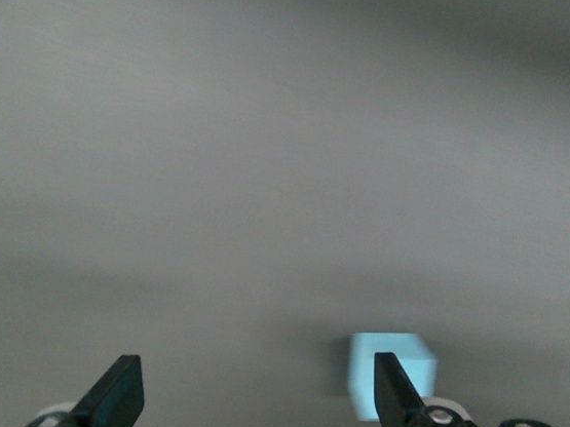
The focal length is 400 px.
Operator: Where's the blue block @ (417, 360) relative to the claw, left or right?
Robot: right
Operator: How far to go forward till I'm level with the blue block @ (417, 360), in cm?
Robot: 16.8 centimeters
